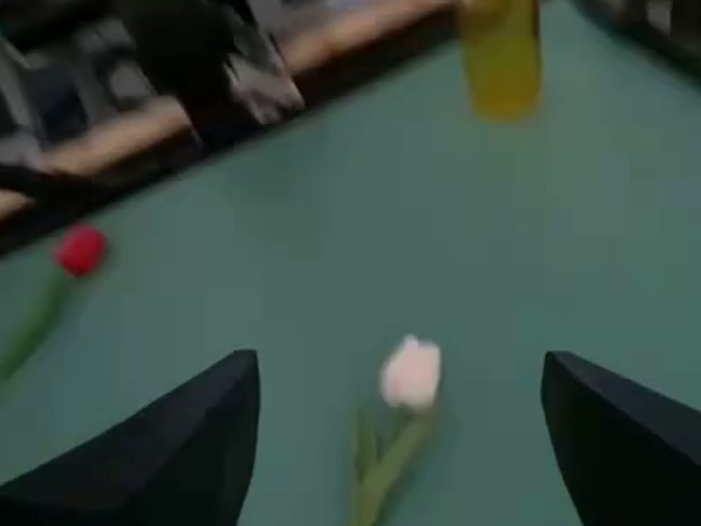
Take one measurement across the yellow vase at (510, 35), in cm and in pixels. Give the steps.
Actual size ≈ 5.7 cm
Edge pixels: (463, 38), (537, 34)
Size in pixels = √((537 - 463)² + (38 - 34)²) = 74 px
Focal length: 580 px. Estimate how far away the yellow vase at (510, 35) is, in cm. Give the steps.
Distance = focal length · actual size / size in pixels = 580 · 5.7 / 74 = 44.7 cm
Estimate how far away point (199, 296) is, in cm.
45.9
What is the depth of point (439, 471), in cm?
31.8
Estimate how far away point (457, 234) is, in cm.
42.0
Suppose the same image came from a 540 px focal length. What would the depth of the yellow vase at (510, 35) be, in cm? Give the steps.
Distance = focal length · actual size / size in pixels = 540 · 5.7 / 74 = 41.6 cm
